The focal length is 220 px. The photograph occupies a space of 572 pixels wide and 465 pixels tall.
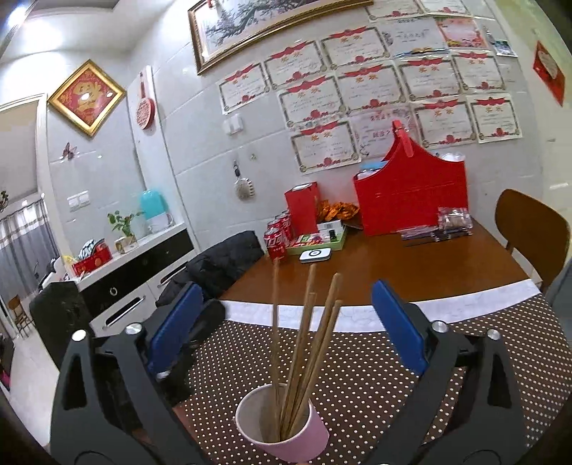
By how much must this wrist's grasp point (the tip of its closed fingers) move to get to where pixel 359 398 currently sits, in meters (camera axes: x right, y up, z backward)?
(0.102, -0.214, -0.094)

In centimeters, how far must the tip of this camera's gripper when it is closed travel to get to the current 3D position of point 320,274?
49.7

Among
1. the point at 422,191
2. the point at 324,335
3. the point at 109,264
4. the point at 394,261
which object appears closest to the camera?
the point at 324,335

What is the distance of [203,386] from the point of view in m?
0.299

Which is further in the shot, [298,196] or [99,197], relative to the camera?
[99,197]

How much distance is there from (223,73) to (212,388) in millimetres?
1254

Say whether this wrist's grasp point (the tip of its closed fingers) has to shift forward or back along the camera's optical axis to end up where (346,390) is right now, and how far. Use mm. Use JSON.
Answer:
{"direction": "forward", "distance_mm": 116}

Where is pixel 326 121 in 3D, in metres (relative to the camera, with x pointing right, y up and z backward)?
(0.167, 0.413, -0.849)

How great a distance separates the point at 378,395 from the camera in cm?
21.7

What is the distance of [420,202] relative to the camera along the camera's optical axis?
2.061ft

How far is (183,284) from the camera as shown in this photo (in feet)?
2.129

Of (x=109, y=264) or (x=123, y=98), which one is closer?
(x=109, y=264)

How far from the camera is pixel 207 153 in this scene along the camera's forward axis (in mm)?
1129

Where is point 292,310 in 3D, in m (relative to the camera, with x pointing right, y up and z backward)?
(0.012, -0.205, -0.475)

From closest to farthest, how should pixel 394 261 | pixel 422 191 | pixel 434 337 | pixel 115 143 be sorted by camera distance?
1. pixel 434 337
2. pixel 394 261
3. pixel 422 191
4. pixel 115 143

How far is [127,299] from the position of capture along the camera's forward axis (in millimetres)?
879

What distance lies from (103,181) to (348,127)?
1505 mm

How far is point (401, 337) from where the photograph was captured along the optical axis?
0.253 ft

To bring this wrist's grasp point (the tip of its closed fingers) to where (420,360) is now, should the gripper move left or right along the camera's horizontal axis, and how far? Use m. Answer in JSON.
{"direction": "right", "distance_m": 0.049}

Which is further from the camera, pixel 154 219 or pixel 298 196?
pixel 154 219

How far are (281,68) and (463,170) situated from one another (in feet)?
2.785

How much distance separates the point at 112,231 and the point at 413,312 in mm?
1559

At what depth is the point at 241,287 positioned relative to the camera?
652mm

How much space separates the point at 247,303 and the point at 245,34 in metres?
1.182

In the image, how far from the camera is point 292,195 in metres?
0.870

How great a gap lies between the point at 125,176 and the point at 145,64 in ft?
2.879

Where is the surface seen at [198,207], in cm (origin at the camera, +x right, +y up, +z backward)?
(-54.8, 7.8, -129.0)
